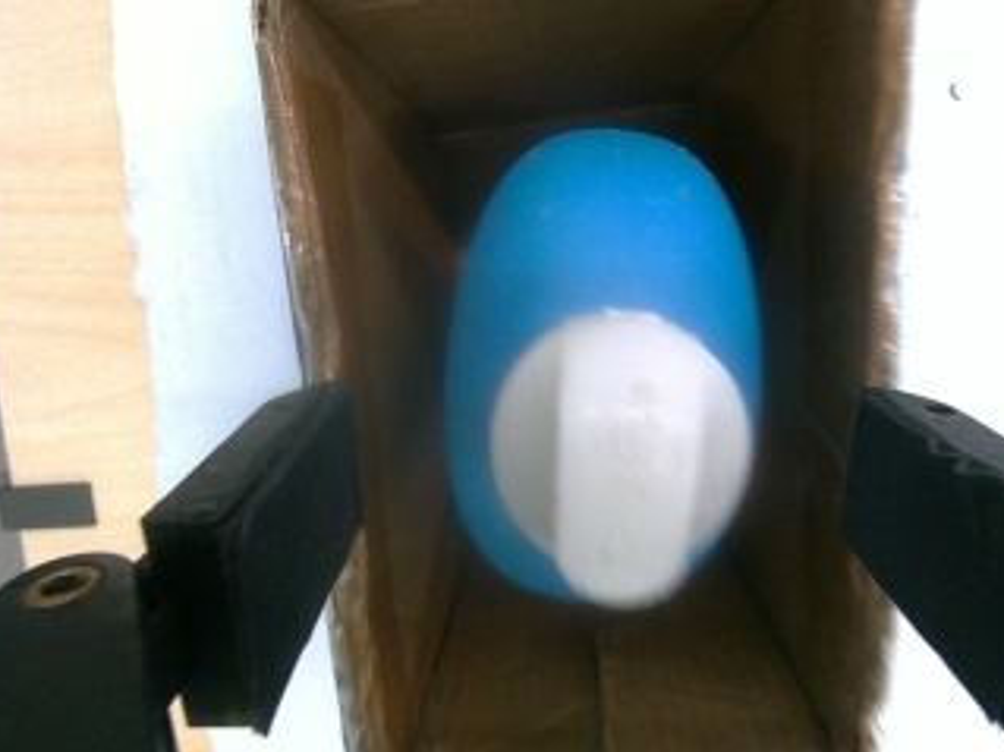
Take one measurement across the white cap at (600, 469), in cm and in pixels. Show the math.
Real span ≈ 3.6 cm
Edge pixels: (525, 532), (721, 369)
Span in the image = √((721 - 525)² + (532 - 369)²) = 255 px
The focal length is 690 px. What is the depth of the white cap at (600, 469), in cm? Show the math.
Depth = focal length × real span / span in the image = 690 × 3.6 / 255 = 9.7 cm
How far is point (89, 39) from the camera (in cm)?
28.6
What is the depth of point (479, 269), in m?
0.11
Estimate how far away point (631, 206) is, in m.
0.11
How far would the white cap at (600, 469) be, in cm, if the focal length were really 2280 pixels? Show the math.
Depth = focal length × real span / span in the image = 2280 × 3.6 / 255 = 32.2 cm
